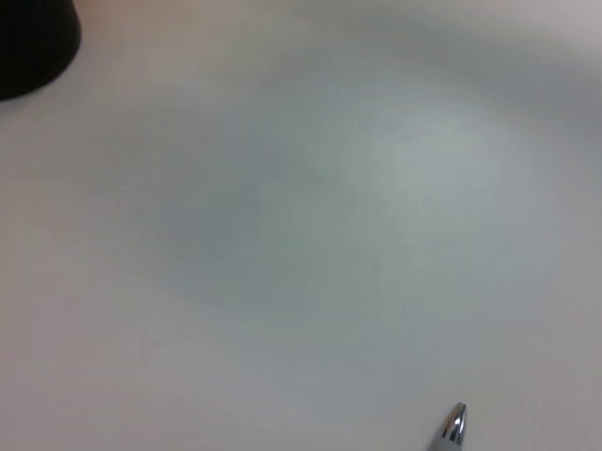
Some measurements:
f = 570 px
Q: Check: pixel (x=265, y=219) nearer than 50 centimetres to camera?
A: Yes
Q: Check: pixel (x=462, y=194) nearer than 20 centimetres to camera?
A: No
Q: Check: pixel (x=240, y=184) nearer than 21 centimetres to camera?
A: No
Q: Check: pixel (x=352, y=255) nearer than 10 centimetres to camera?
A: No
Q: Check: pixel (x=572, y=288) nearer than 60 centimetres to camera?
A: Yes
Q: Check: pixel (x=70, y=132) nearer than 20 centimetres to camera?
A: No
